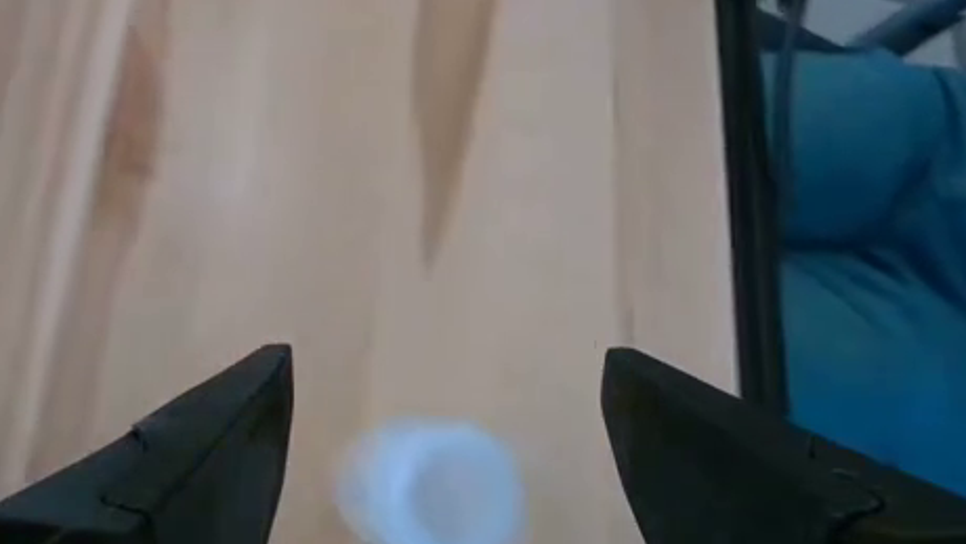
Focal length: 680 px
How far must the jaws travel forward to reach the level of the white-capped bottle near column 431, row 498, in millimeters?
The approach-axis offset between the TCP and the white-capped bottle near column 431, row 498 is 74 millimeters.
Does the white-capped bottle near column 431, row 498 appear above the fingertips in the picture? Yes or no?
No.
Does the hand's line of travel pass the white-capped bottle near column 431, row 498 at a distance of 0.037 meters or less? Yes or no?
No
